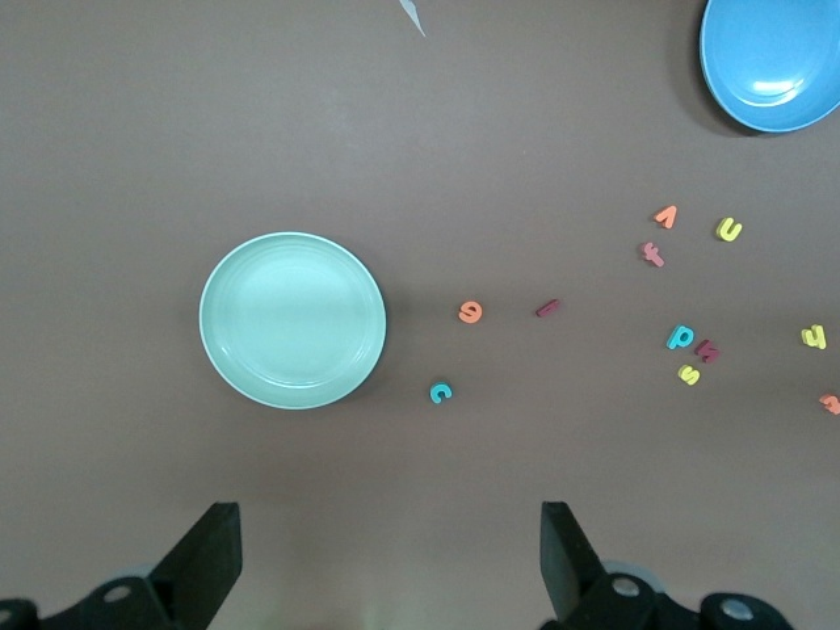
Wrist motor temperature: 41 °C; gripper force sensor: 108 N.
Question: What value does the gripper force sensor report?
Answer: The gripper force sensor reports 108 N.

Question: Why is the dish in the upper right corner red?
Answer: It is blue, not red.

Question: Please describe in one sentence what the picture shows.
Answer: Two dark gripper fingers are visible above a plain grey-brown surface holding a pale turquoise plate, part of a blue dish, and several small, colourful letter-shaped pieces.

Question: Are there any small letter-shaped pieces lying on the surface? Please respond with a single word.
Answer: Yes

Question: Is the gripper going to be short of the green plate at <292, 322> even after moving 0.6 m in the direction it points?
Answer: No.

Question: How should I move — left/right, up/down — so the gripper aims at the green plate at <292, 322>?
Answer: The lateral and vertical move bringing the gripper in line with the green plate at <292, 322> is 0.139 m to the left and 0.025 m up.

